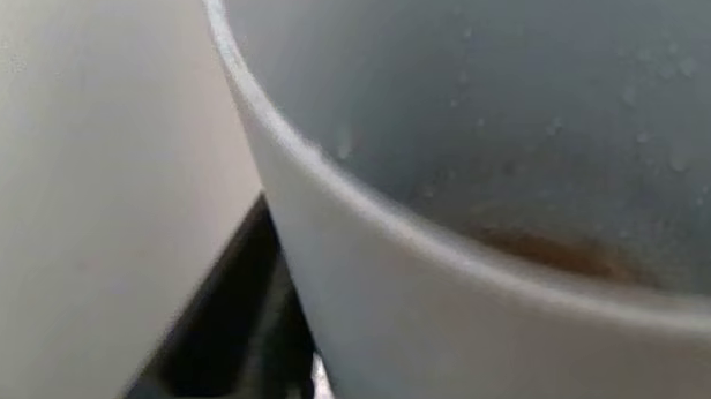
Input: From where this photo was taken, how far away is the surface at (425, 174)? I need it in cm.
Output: Approx. 12.6 centimetres.
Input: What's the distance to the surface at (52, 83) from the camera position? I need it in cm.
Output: Approx. 9.3 centimetres.
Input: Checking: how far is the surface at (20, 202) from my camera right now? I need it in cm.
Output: Approx. 8.6 centimetres.
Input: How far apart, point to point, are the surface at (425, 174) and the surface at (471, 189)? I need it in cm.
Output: Approx. 1.0 centimetres.
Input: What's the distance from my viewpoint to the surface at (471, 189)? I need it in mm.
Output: Approx. 132 millimetres.
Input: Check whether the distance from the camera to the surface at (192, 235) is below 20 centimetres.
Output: Yes.
